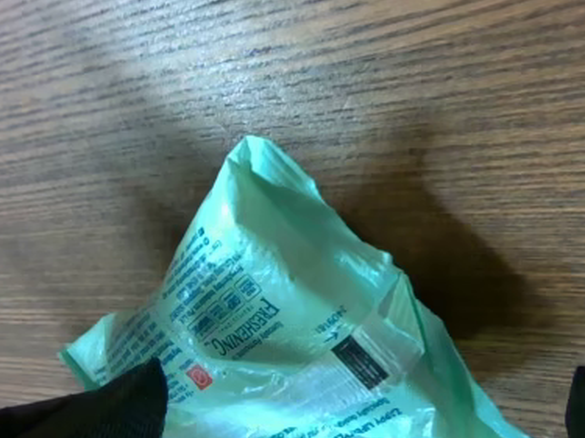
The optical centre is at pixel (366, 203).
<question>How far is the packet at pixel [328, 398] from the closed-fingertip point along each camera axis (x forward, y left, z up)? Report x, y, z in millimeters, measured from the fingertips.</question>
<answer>5, 7, -3</answer>
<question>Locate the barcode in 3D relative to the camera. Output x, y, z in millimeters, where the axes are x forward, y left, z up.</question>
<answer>94, 3, -27</answer>
